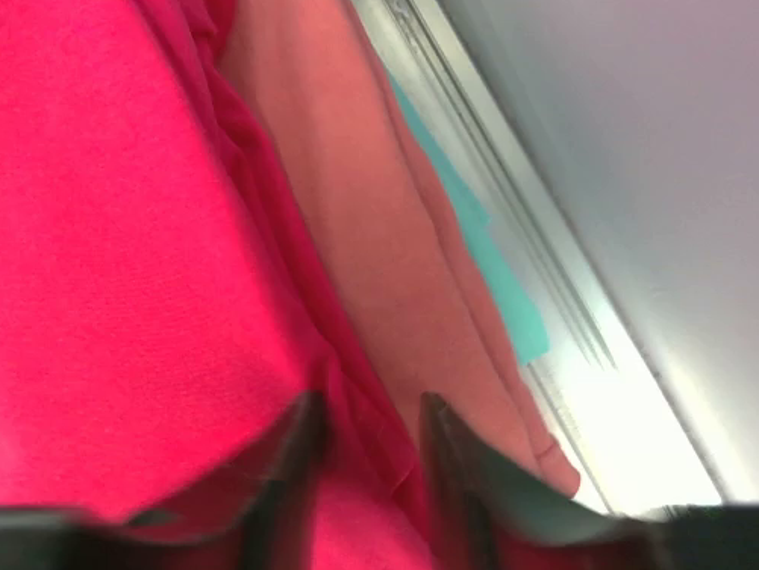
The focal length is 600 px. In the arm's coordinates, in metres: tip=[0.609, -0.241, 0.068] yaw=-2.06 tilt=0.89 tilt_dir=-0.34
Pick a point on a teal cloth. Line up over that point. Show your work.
Teal cloth: at (520, 316)
Going straight down, the gripper lands at: (371, 406)
Gap right in the picture: about 0.039 m
Gap up in the picture: about 0.023 m
Picture right, in the arm's axes = (cos(yaw), sin(yaw)) = (cos(-2.06), sin(-2.06)) = (-0.470, -0.883)
Picture up, in the arm's axes = (-sin(yaw), cos(yaw)) = (0.883, -0.470)
Move = gap right * picture right + gap up * picture up = 0.039 * (-0.470, -0.883) + 0.023 * (0.883, -0.470) = (0.002, -0.045) m
Target = tip + move = (0.609, -0.241) + (0.002, -0.045) = (0.611, -0.286) m
Distance to move = sqrt(0.002^2 + (-0.045)^2) = 0.045 m
Lined up before moving (within 0.02 m)? 0.045 >= 0.02, so no
